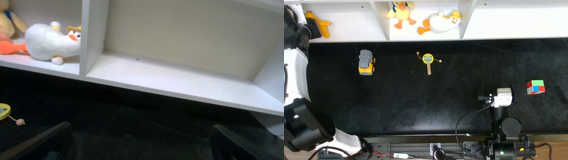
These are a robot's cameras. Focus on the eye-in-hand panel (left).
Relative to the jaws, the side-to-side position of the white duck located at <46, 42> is 0.193 meters to the left.
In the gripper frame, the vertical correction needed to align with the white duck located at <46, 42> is 0.006 meters up.
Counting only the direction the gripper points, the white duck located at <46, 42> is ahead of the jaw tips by 0.214 meters.
